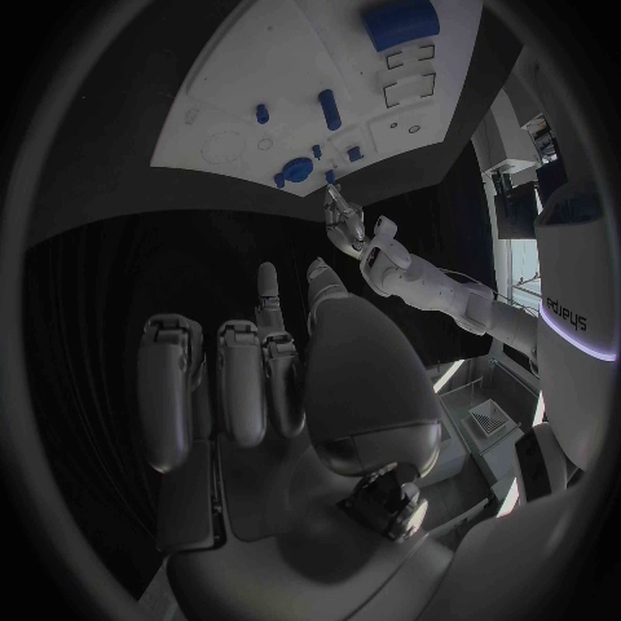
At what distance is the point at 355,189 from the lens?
1.663 ft

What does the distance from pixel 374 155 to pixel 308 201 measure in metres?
0.249

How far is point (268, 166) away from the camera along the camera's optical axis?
0.877 feet

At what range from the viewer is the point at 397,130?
214 millimetres

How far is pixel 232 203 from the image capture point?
360 mm

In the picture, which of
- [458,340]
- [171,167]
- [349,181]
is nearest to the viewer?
[171,167]

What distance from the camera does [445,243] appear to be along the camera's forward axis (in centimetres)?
103.0

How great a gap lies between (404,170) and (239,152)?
0.456 m

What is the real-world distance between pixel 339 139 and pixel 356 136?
0.031 metres

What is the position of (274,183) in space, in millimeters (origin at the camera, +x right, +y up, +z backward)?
(-68, 220, -336)

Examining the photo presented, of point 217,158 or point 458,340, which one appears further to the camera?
point 458,340

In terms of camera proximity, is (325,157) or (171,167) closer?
(171,167)

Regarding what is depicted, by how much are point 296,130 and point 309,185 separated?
8.19 inches

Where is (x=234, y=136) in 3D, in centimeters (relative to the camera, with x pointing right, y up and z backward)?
(-9.4, 18.2, -17.3)

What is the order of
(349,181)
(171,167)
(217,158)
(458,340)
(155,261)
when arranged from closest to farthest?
(171,167) < (217,158) < (349,181) < (155,261) < (458,340)

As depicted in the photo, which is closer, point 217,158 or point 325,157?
point 217,158

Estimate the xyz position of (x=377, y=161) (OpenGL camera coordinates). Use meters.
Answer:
(0.166, 0.280, -0.333)

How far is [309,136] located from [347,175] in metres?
0.209

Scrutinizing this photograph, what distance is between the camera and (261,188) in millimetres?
343

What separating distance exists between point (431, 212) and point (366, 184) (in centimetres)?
92.5

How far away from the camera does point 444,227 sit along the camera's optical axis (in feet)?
3.343

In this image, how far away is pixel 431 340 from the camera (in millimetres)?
1170

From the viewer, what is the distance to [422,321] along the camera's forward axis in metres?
1.145
